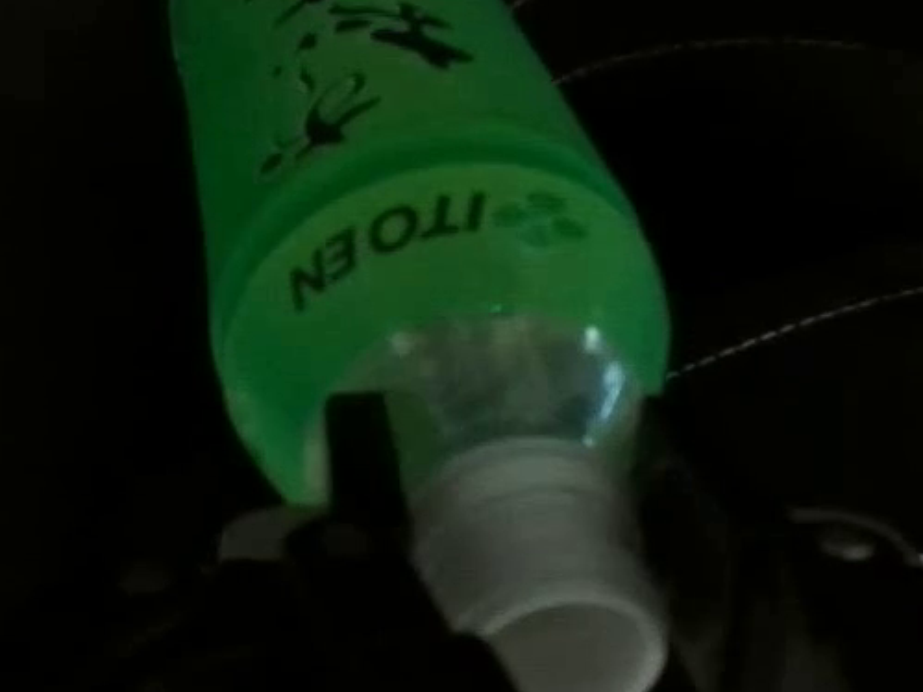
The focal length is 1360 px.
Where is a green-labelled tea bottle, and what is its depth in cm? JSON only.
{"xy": [437, 278], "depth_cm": 17.1}
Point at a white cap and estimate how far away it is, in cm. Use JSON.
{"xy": [526, 531], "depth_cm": 14.8}
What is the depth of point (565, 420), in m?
0.161
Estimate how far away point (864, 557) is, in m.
0.126
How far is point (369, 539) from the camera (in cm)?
12.7
